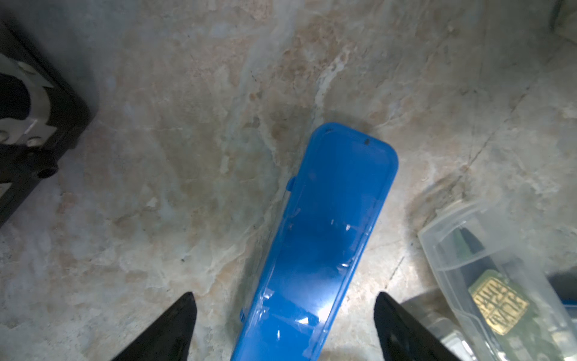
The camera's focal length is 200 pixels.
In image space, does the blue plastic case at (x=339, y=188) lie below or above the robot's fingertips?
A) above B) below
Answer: A
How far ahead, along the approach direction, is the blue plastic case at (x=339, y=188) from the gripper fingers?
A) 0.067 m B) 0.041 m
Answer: B
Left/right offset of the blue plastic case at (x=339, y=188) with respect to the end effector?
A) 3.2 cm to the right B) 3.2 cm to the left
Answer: A
